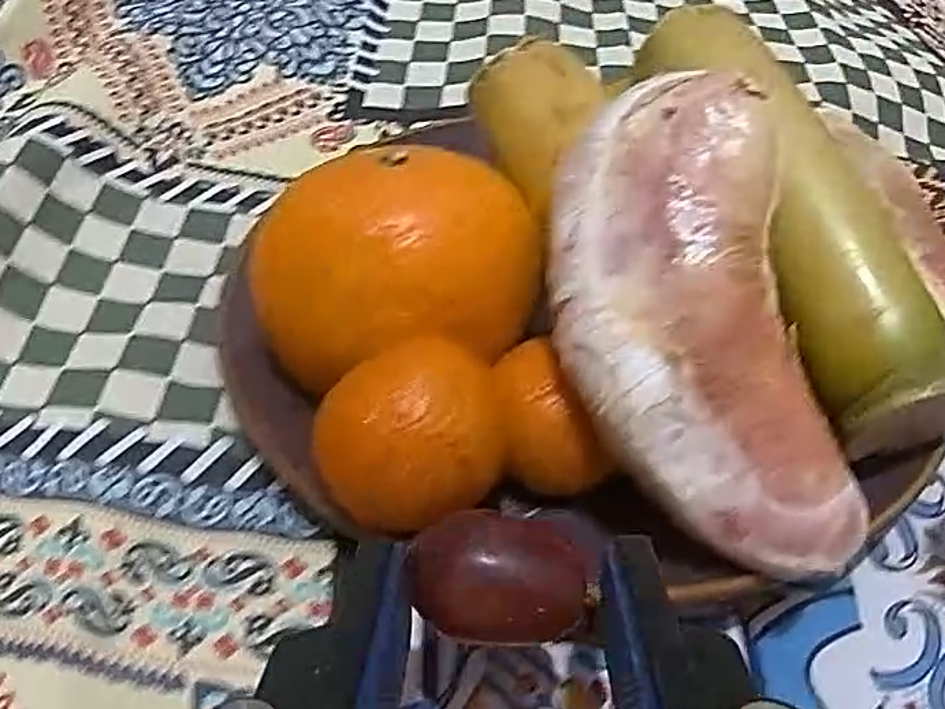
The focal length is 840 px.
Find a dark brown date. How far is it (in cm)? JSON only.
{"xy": [512, 582], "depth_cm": 11.4}
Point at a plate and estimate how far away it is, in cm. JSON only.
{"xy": [270, 403], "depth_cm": 18.1}
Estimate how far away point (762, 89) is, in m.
0.167
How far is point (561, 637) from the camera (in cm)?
11.7
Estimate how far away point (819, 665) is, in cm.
16.3
